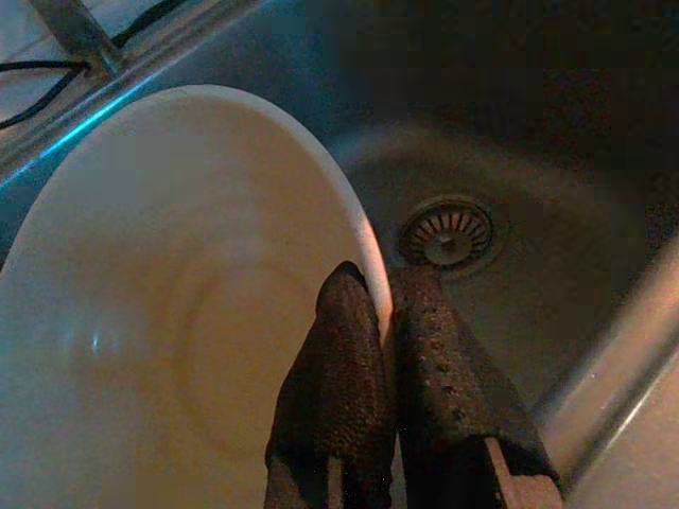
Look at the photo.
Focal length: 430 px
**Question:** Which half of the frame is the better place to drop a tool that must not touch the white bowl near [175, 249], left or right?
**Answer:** Right

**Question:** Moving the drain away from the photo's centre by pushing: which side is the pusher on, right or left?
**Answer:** Left

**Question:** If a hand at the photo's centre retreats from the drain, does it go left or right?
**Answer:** Left

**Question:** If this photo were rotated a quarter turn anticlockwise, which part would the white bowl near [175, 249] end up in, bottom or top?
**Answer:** Bottom

